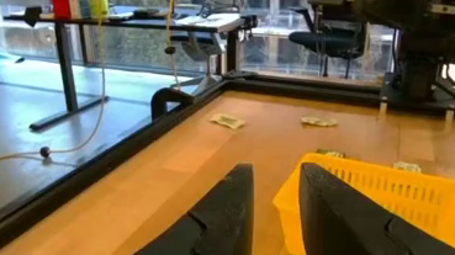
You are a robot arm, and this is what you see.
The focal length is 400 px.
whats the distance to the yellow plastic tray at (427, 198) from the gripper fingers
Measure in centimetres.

33.4 centimetres

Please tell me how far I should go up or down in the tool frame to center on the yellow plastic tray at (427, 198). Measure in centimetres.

down by 15.6 centimetres

